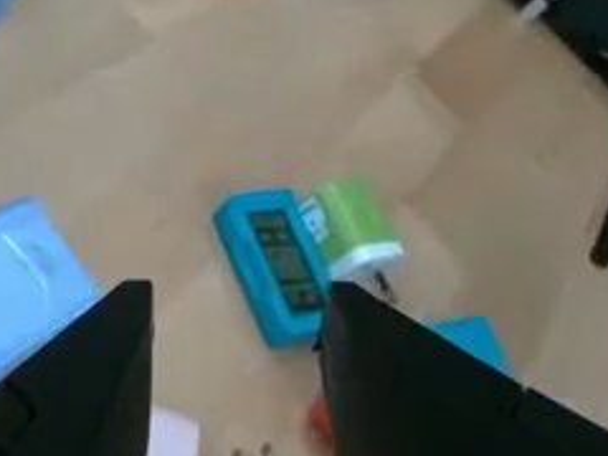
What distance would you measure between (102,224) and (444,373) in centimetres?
24.0

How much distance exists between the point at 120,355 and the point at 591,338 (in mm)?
427

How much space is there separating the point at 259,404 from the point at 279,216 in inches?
3.04

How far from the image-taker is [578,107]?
0.620 meters

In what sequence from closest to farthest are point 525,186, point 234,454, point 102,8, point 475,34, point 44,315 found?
point 44,315, point 234,454, point 102,8, point 525,186, point 475,34

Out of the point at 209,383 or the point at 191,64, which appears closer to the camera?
the point at 209,383

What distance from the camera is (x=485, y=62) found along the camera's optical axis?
56.5cm

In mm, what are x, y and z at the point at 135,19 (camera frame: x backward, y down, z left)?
(-374, -98, 80)

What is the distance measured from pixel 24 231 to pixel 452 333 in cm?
18.5

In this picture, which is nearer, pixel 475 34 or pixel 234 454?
pixel 234 454

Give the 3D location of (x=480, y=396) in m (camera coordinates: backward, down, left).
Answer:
(-0.077, 0.015, -0.015)

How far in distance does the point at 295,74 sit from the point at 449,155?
105mm

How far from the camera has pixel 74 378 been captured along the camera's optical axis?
2.91 inches

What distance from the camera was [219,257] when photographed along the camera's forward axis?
1.094ft

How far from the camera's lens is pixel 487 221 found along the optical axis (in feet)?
1.534

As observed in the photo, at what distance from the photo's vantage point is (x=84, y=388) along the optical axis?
7.2 centimetres

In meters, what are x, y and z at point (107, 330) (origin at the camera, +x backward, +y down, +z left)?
(-0.086, 0.011, 0.021)

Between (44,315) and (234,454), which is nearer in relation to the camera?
(44,315)

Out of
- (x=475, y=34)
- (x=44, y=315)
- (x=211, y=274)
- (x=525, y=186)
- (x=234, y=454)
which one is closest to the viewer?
(x=44, y=315)

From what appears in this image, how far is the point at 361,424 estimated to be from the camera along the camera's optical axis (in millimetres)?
92

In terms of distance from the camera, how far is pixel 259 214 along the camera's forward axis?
33.8cm

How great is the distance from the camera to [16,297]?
23.8 centimetres

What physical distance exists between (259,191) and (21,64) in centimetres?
11.1
